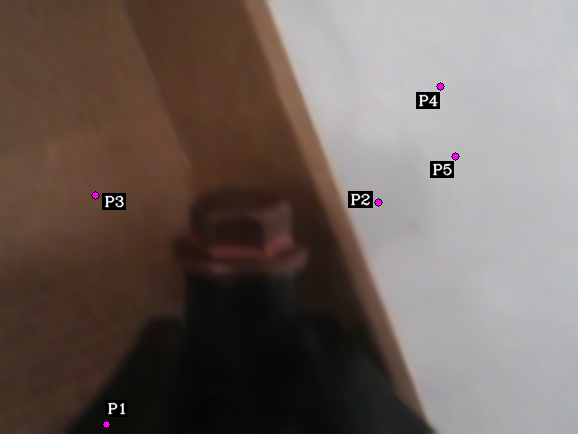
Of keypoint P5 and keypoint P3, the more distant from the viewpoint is keypoint P5.
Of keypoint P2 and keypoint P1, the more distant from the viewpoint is keypoint P2.
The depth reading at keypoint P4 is 0.224 meters.
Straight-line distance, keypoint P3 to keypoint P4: 0.114 meters.
